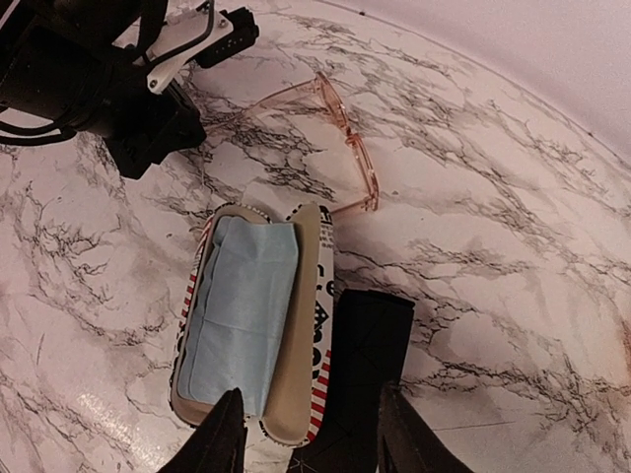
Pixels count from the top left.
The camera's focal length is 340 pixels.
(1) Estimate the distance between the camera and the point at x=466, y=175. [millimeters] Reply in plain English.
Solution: The point at x=466, y=175 appears at a camera distance of 310 mm.
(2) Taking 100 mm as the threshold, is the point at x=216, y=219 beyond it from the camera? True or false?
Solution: true
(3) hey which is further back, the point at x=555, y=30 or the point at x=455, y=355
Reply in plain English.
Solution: In this photo, of the point at x=555, y=30 and the point at x=455, y=355, the more distant one is the point at x=555, y=30.
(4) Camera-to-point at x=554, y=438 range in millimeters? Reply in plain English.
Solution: The point at x=554, y=438 has a depth from the camera of 199 mm.
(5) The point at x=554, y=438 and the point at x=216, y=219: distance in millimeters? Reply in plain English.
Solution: The 3D distance between the point at x=554, y=438 and the point at x=216, y=219 comes to 337 mm.
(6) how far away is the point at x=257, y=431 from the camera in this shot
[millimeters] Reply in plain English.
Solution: Along the camera's viewing axis, the point at x=257, y=431 is 207 mm out.
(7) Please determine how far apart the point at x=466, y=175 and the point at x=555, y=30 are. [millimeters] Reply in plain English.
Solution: In the real scene, the point at x=466, y=175 and the point at x=555, y=30 are separated by 277 mm, point to point.
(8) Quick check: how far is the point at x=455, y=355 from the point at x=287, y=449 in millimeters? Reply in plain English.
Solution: Measured in 3D, the distance from the point at x=455, y=355 to the point at x=287, y=449 is 143 mm.
